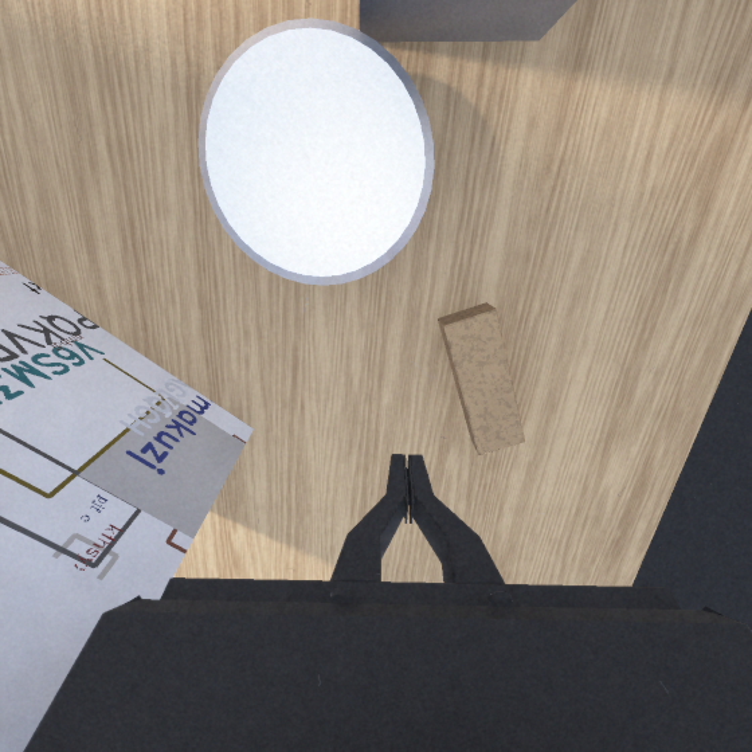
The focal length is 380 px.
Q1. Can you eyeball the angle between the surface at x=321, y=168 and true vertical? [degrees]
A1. 90 deg

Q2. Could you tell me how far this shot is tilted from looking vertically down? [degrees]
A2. 21 deg

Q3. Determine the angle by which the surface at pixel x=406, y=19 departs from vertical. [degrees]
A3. 0 deg

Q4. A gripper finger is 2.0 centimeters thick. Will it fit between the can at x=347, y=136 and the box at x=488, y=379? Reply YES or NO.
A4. YES

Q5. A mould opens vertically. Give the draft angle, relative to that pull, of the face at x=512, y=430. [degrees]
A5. 90 deg

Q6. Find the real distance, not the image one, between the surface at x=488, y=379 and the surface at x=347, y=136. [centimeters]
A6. 11.9 centimeters

